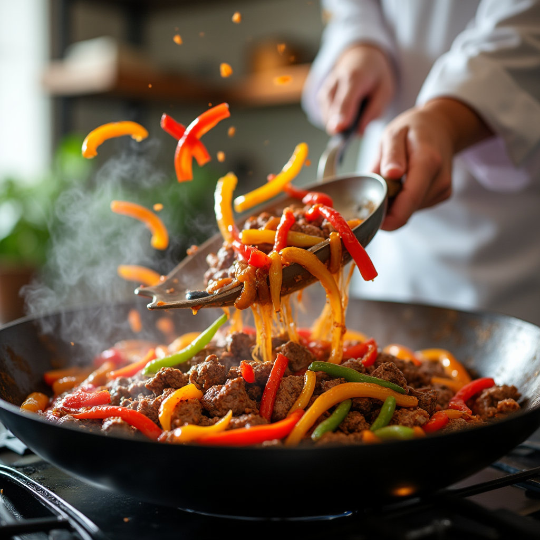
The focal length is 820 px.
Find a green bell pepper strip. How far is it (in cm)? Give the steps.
Position in the image: (352, 375)
Edge pixels: (310, 364), (404, 390)
Apparent size = sqrt((404 - 310)**2 + (390 - 364)**2) = 98 px
Real size ~ 6.0 cm
Distance from the camera = focal length * real size / apparent size = 820 * 6.0 / 98 = 50.2 cm
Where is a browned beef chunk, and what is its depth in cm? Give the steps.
Position in the image: (229, 399)
Edge pixels: (202, 399), (254, 402)
Apparent size = sqrt((254 - 202)**2 + (402 - 399)**2) = 52 px
Real size ~ 3.2 cm
Distance from the camera = focal length * real size / apparent size = 820 * 3.2 / 52 = 50.5 cm
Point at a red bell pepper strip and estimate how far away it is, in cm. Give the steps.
Position in the image: (254, 432)
Edge pixels: (199, 443), (299, 418)
Apparent size = sqrt((299 - 199)**2 + (443 - 418)**2) = 103 px
Real size ~ 5.7 cm
Distance from the camera = focal length * real size / apparent size = 820 * 5.7 / 103 = 45.4 cm
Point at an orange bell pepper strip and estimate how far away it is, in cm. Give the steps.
Position in the image: (275, 181)
Edge pixels: (237, 211), (308, 151)
Apparent size = sqrt((308 - 237)**2 + (211 - 151)**2) = 93 px
Real size ~ 6.9 cm
Distance from the camera = focal length * real size / apparent size = 820 * 6.9 / 93 = 60.8 cm
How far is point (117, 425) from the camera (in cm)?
47.0
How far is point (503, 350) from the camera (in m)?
0.604
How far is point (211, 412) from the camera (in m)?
0.491
